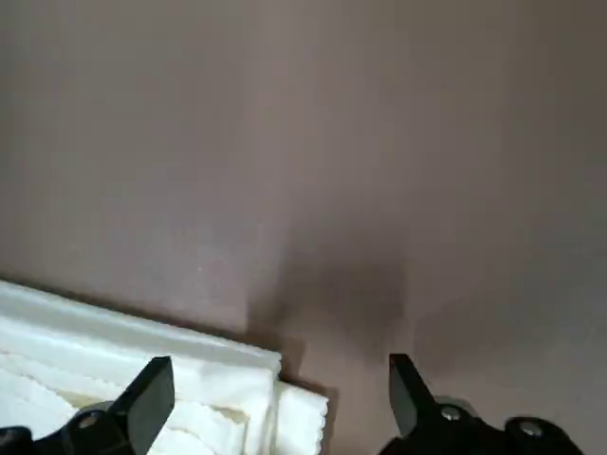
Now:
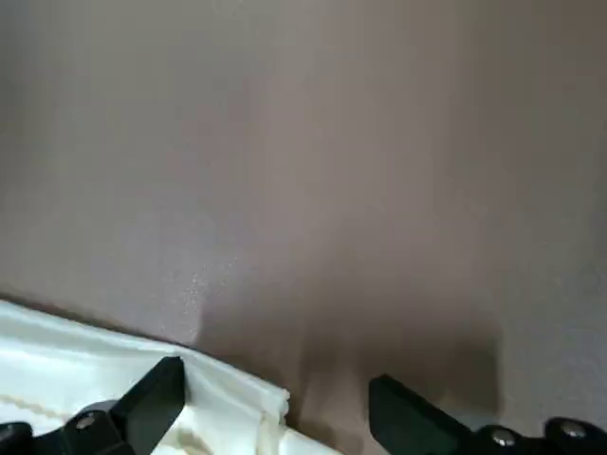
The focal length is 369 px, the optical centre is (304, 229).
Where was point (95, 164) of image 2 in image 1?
[114, 179]
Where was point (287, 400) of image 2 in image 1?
[280, 360]
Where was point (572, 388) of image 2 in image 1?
[503, 345]
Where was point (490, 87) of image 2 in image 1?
[431, 103]
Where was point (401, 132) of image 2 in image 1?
[360, 143]
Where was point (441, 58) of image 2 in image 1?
[390, 79]
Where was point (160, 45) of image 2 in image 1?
[159, 77]
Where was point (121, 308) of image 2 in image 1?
[145, 296]
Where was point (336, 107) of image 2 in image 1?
[306, 125]
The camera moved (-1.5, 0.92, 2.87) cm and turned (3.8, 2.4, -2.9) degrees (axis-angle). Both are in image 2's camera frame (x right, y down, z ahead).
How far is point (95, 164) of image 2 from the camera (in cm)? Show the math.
Same point in image 1: (114, 179)
Lens distortion: small
Corrected for the turn = (114, 179) rotated by (-3.8, -2.4, 2.9) degrees = (98, 193)
Disparity in y = 193 - 164 = 29 px
Pixels from centre = 193 - 229 = -36 px
Depth = (focal length * move down - pixels from centre * move ahead) / disparity = (369 * 0.92 - (-36) * 2.87) / 29 = (339.48 - (-103.32)) / 29 = 442.8 / 29 = 15.3 cm
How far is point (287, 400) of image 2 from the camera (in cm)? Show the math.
Same point in image 1: (280, 360)
Lens distortion: small
Corrected for the turn = (280, 360) rotated by (-3.8, -2.4, 2.9) degrees = (256, 387)
Disparity in x = 256 - 287 = -31 px
Pixels from centre = 256 - 304 = -48 px
Depth = (focal length * move right - pixels from centre * move ahead) / disparity = (369 * (-1.5) - (-48) * 2.87) / (-31) = (-553.5 - (-137.76)) / (-31) = -415.74 / (-31) = 13.4 cm
